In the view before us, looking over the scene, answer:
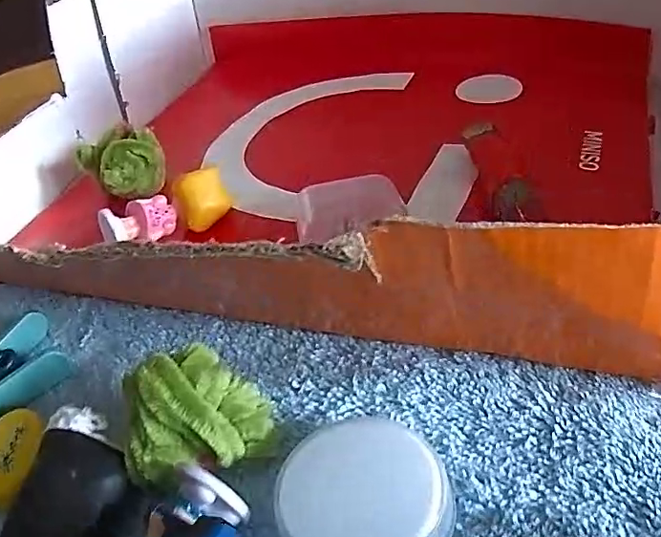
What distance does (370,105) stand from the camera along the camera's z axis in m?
0.276

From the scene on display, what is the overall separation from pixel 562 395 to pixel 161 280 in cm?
11.5

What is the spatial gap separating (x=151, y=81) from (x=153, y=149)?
0.102 meters

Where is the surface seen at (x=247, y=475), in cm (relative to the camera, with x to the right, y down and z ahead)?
(-2.2, 4.9, 13.7)

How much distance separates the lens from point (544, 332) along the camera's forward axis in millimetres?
130

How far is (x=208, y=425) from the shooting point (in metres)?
0.127

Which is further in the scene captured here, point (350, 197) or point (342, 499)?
point (350, 197)

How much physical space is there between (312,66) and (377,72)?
0.040m

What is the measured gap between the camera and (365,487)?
0.117 metres

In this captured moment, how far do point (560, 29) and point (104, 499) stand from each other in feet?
0.913

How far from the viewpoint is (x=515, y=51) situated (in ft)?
0.925

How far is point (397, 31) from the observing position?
0.991ft

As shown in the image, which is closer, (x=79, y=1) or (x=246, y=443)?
(x=246, y=443)

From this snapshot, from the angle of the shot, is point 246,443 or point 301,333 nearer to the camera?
point 246,443

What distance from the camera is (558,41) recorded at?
0.269 metres

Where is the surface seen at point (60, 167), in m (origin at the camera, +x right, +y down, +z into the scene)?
(-0.135, -0.053, 0.268)

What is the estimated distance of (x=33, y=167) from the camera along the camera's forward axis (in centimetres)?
25.3
